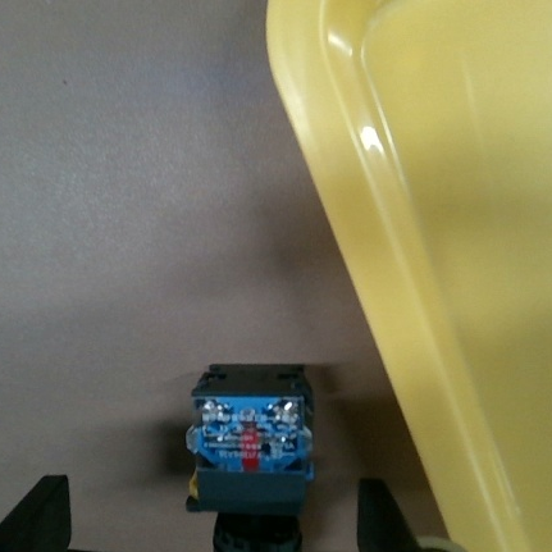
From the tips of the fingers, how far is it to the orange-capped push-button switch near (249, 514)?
Approximately 15 mm
